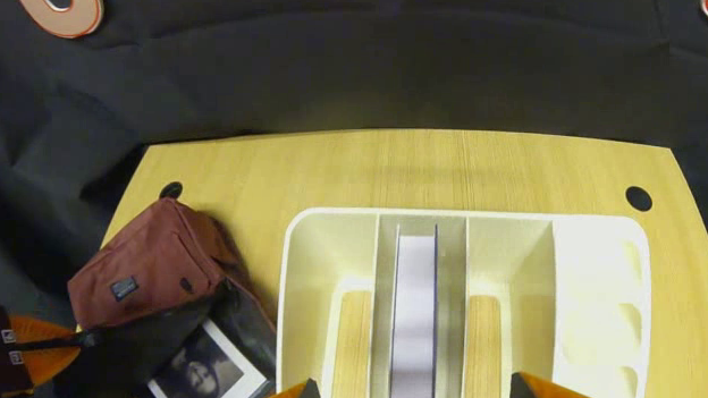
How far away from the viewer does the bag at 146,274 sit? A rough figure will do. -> 44 cm.
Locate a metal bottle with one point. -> No metal bottle in this image.
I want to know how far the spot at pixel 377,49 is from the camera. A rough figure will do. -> 40 cm.
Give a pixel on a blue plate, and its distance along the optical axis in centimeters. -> Not found.
